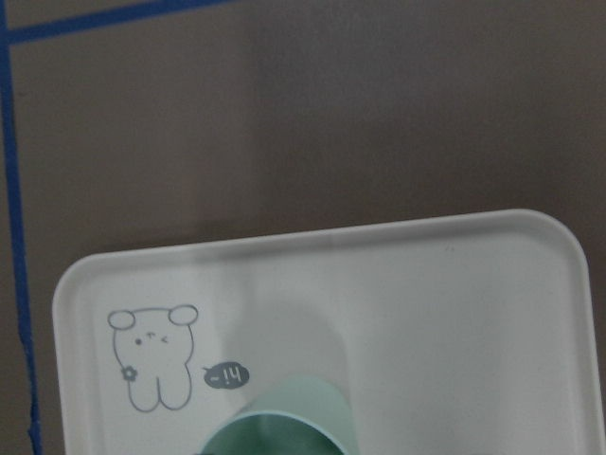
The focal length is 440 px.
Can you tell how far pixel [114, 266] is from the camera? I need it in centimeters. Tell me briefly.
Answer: Depth: 27.5 cm.
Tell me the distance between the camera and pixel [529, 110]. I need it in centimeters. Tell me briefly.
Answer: Somewhere near 24.4 cm.
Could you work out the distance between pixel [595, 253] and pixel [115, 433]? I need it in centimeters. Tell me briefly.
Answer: Looks like 30.3 cm.
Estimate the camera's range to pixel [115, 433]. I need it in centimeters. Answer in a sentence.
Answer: Pixel [115, 433] sits about 27.7 cm away.
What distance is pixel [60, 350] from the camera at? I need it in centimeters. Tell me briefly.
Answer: 27.6 cm from the camera.
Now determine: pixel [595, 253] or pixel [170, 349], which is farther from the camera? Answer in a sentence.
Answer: I'd go with pixel [170, 349].
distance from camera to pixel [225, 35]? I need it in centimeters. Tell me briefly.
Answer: Estimated at 26.6 cm.
